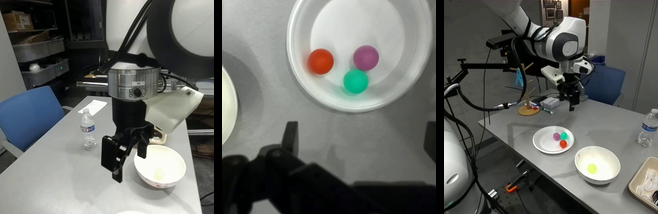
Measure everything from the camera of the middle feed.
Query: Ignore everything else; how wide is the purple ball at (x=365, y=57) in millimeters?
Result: 38 millimetres
